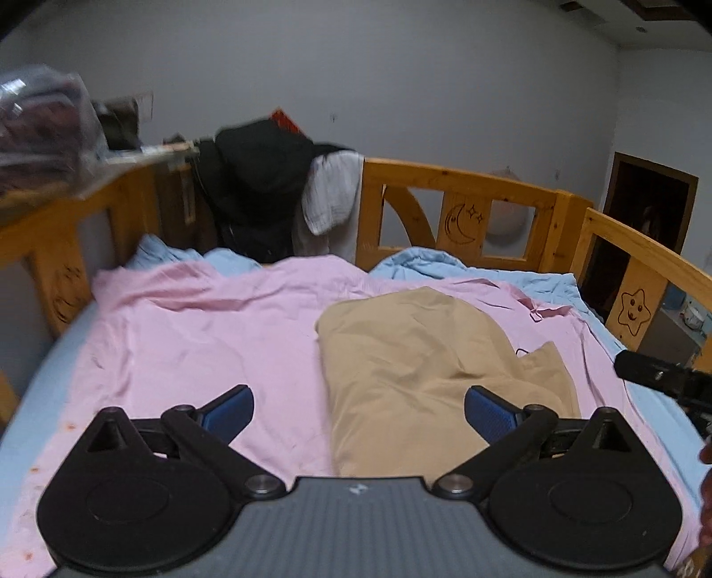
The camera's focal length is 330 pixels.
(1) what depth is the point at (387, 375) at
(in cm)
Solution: 32.4
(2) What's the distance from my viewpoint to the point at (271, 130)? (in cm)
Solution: 81.3
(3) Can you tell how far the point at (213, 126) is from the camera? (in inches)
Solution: 68.8
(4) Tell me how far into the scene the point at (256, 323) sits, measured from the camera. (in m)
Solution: 0.441
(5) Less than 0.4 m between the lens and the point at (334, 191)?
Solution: No.
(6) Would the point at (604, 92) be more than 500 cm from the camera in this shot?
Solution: No.
